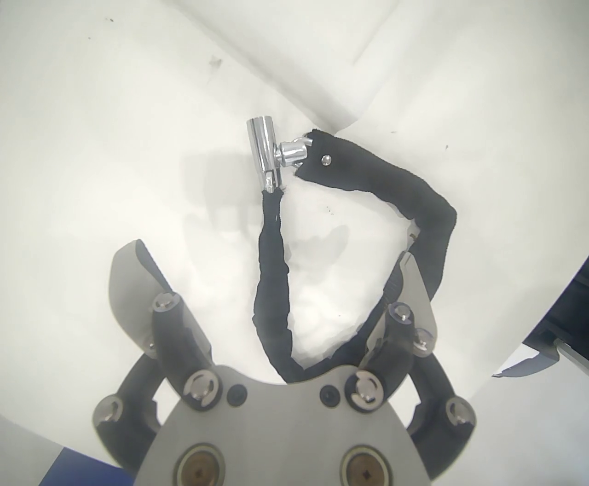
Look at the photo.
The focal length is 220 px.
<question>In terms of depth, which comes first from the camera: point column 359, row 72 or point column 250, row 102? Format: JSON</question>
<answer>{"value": "point column 359, row 72"}</answer>
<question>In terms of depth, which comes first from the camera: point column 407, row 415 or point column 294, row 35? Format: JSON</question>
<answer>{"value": "point column 294, row 35"}</answer>
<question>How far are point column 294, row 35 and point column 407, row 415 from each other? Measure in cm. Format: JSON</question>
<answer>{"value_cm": 38.2}</answer>
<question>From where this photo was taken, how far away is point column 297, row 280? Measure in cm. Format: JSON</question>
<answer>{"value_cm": 20.4}</answer>
